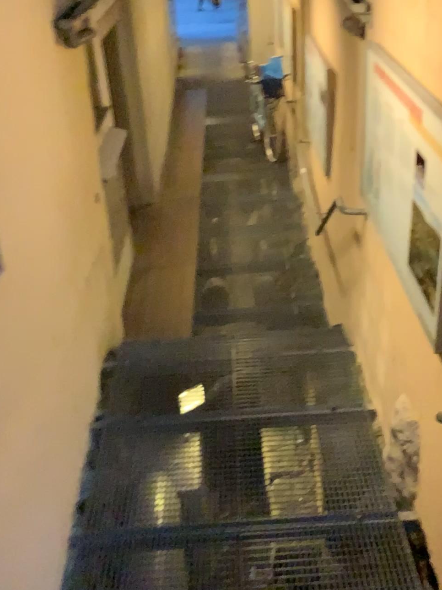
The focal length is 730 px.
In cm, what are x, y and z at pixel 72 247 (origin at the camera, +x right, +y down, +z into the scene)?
(-86, -27, 433)

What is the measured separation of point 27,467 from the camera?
3218 mm

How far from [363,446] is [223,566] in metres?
1.15

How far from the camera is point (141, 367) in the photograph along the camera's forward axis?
16.2 feet

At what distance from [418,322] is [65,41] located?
250cm

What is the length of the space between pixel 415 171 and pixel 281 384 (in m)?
1.93

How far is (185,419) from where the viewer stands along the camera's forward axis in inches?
175

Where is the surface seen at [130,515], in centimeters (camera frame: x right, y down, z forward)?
(-47, 114, 379)

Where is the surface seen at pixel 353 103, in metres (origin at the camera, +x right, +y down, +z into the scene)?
(0.85, -1.23, 4.74)

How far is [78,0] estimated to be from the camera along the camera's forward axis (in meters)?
4.17

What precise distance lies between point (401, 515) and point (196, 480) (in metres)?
1.11

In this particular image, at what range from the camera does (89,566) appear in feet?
11.4

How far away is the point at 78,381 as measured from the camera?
4308mm

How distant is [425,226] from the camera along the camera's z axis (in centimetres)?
309

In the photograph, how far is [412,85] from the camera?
10.7ft

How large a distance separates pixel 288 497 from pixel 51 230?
1.86 metres

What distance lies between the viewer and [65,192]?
13.9 ft
